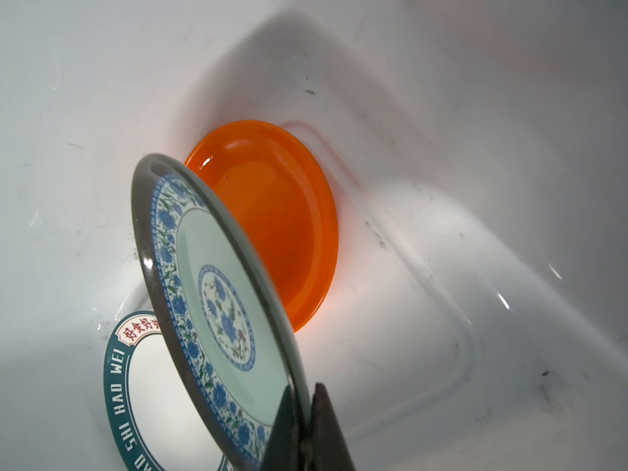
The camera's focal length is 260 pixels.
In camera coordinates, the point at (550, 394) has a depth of 13.2 cm.
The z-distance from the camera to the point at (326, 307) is 18.2 cm.
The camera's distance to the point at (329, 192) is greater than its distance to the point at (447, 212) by 2.6 cm.
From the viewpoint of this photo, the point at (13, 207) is 15.3 cm away.
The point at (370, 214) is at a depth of 16.5 cm.
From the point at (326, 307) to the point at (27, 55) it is 19.0 cm.
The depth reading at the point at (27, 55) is 10.9 cm.
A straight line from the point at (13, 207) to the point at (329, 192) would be 19.3 cm long.
